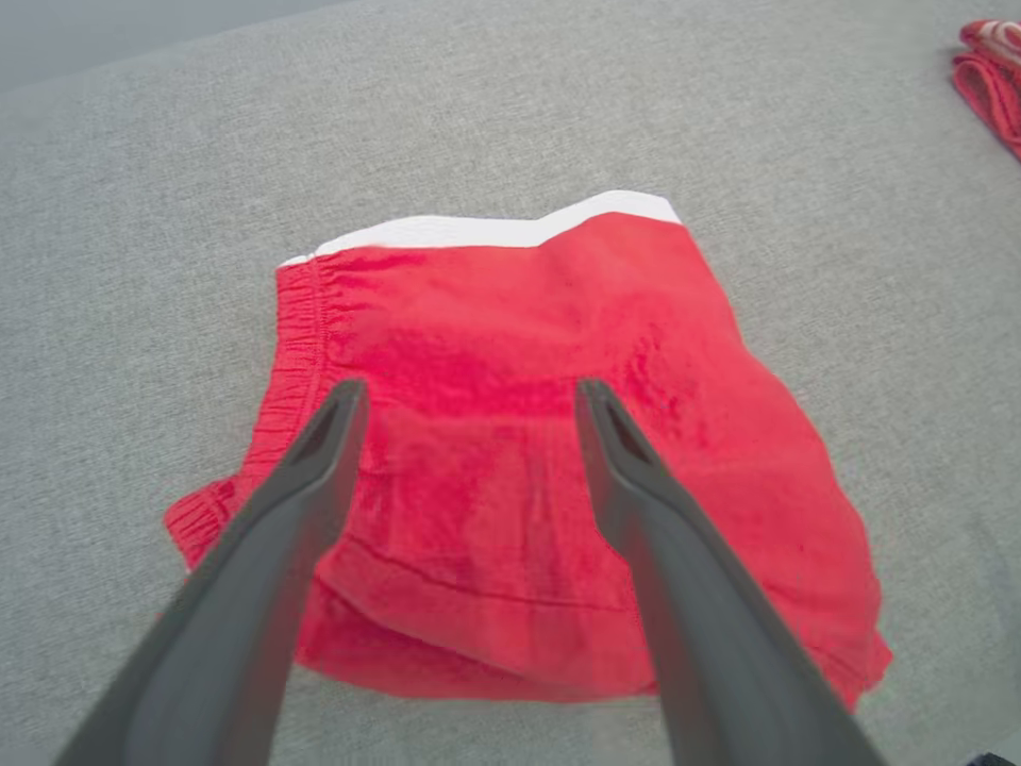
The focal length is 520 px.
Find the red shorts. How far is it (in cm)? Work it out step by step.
Location: (521, 320)
Edges: (525, 700), (538, 220)
Span in the image = sqrt((538 - 525)**2 + (700 - 220)**2) = 480 px
True span ~ 18.1 cm
Depth = focal length * true span / span in the image = 520 * 18.1 / 480 = 19.6 cm
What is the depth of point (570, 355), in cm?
17.8
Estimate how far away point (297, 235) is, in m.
0.242
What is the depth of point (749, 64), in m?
0.295
